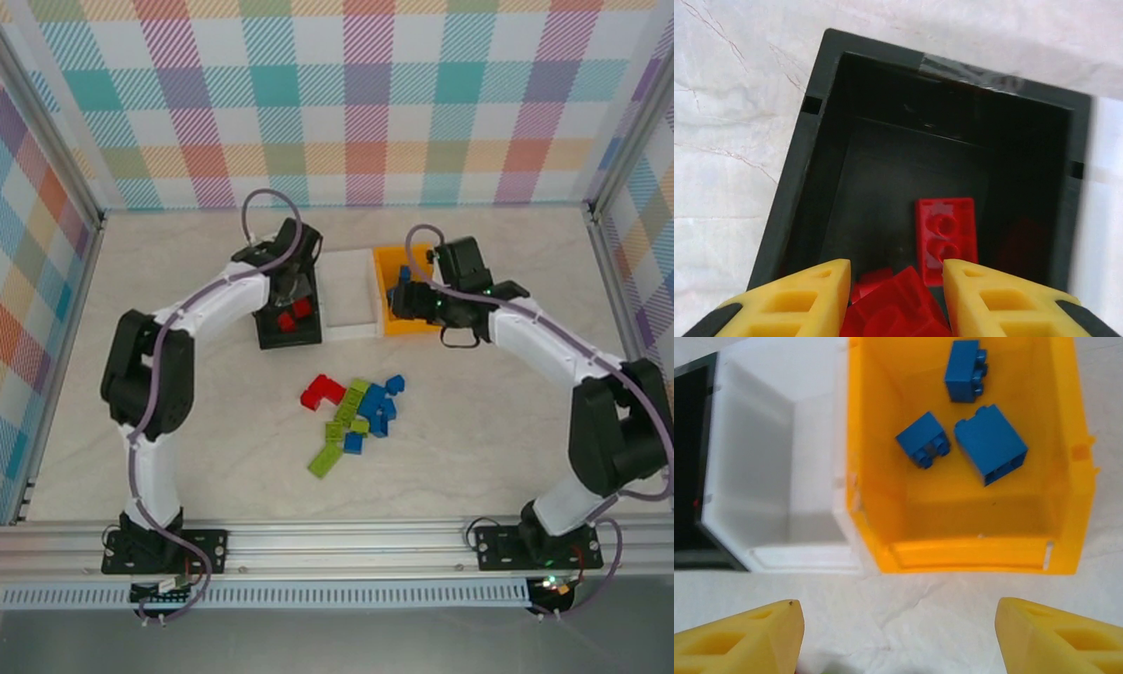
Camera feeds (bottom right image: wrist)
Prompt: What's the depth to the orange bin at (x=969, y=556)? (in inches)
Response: 6.8 in

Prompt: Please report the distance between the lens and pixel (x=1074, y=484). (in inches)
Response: 5.0 in

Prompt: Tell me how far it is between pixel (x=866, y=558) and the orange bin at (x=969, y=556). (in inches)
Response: 2.6 in

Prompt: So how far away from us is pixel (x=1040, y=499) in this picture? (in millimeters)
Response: 195 mm

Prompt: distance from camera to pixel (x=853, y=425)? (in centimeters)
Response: 16.8 cm

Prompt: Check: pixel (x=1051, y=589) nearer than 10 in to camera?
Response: yes

